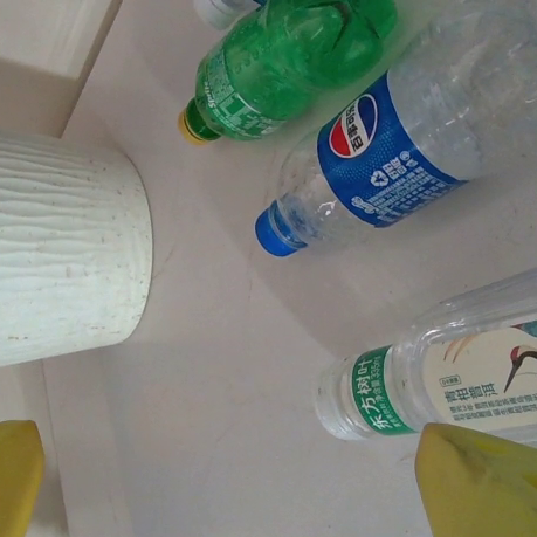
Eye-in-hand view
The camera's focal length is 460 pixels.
(1) Where would you grab the Pepsi-labelled bottle at x=396, y=146, its right or left side, to pull it in toward the middle of the image?
Solution: Left.
(2) If the photo were rotated 180 degrees, which side of the green bottle at x=284, y=59 would the Pepsi-labelled bottle at x=396, y=146 be on, left or right?
Solution: Left.
